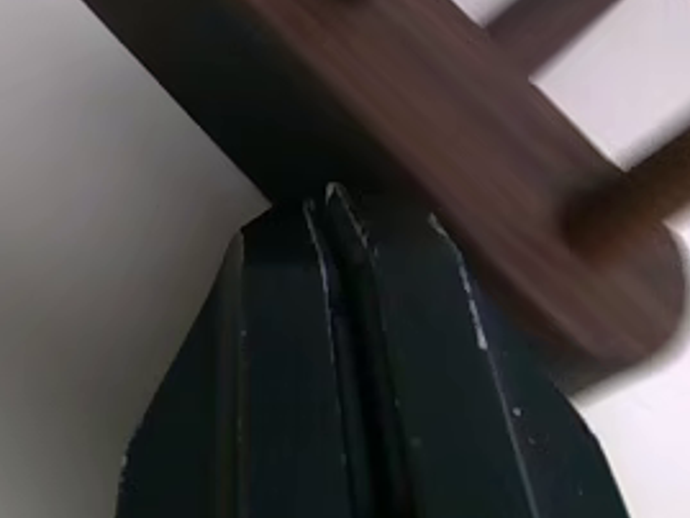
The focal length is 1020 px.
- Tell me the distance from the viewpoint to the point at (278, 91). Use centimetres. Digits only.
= 9.6
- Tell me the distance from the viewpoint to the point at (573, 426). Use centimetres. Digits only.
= 6.9
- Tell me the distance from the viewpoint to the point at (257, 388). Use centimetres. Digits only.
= 6.5
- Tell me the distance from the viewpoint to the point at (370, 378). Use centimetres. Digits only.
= 6.8
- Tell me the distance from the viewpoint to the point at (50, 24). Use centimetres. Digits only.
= 10.9
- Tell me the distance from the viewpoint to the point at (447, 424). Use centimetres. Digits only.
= 6.5
